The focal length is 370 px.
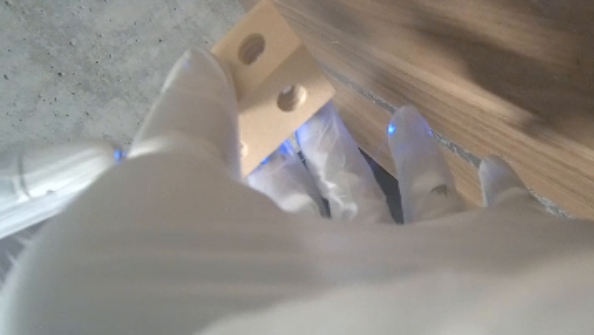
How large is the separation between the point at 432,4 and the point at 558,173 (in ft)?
0.373

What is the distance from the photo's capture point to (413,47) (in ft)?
0.800

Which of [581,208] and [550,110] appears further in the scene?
[581,208]

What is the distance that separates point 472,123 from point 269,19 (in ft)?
0.537

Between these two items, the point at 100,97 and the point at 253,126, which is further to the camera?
the point at 100,97

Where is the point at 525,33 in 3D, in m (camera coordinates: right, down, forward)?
(0.097, -0.052, 0.145)

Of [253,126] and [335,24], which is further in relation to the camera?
[335,24]

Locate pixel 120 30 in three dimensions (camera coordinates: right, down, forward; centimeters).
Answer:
(-30.2, -22.0, 74.4)

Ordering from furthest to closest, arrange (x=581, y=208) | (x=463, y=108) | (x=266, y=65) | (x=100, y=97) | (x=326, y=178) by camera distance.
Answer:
(x=100, y=97) > (x=463, y=108) > (x=581, y=208) > (x=326, y=178) > (x=266, y=65)

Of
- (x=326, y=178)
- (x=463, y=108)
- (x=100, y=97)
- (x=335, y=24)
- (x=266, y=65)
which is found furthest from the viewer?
(x=100, y=97)

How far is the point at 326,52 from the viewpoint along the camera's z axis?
1.487 feet

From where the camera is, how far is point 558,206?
21.4cm

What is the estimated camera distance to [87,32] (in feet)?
2.389

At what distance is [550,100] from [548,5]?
0.049 meters

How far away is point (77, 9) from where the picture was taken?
2.324 feet

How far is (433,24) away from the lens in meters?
0.204

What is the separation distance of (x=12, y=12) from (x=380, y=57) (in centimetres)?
63.5

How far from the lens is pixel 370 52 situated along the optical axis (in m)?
0.324

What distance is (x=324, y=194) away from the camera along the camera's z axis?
16.7cm

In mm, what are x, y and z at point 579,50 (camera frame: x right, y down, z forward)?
(107, -41, 126)

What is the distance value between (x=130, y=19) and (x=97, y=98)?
15.0 centimetres

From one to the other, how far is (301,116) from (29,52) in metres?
0.715

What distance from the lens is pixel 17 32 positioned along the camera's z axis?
693mm
